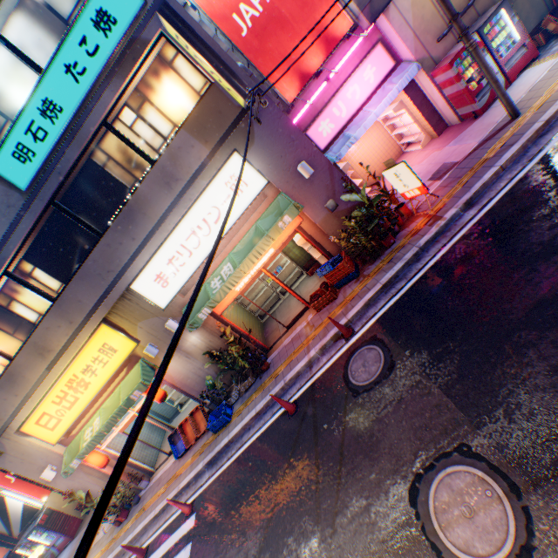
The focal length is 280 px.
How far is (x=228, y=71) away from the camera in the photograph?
6656 millimetres

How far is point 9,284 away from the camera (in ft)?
29.7

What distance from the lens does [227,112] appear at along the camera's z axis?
7.64 m

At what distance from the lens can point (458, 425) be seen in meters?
4.41

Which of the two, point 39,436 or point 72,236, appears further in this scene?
point 39,436

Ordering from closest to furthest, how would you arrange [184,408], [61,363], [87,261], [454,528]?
[454,528] → [87,261] → [61,363] → [184,408]

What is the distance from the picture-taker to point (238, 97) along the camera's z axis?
23.2ft

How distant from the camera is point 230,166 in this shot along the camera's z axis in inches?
323

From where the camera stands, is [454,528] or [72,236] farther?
[72,236]

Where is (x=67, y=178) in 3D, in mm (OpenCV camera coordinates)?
(-5932, -2825, 7828)

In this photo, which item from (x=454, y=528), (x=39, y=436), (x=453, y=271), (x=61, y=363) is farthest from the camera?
(x=39, y=436)

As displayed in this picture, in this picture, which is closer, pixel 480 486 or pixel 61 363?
pixel 480 486

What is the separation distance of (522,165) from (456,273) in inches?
130

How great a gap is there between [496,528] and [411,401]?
6.58ft

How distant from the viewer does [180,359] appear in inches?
406

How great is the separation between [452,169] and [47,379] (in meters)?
15.1

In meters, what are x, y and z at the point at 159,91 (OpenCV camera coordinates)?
(-3.34, -5.25, 7.84)

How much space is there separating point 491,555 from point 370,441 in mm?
2232

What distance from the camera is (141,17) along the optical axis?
267 inches

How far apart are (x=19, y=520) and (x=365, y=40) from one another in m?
27.3

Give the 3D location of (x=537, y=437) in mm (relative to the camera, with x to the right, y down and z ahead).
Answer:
(3355, 2054, 3621)

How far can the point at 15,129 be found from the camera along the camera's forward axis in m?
7.16

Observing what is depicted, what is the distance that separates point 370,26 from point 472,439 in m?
11.0
